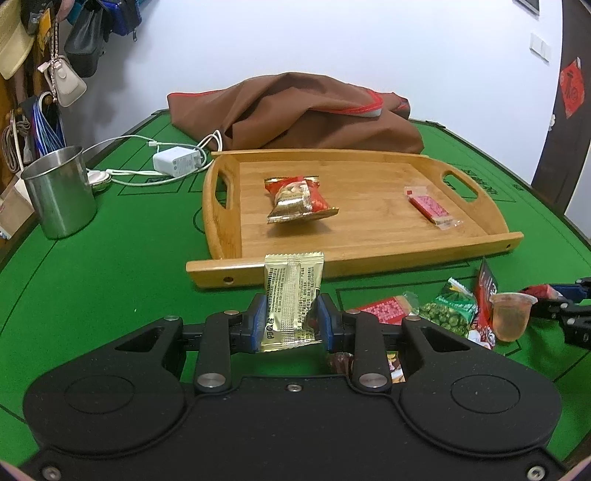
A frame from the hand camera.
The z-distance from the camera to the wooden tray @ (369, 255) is 8.7 inches.
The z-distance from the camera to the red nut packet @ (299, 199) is 9.9 inches.
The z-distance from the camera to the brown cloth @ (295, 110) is 14.8 inches.
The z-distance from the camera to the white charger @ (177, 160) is 14.4 inches.
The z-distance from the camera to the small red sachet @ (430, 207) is 12.5 inches.
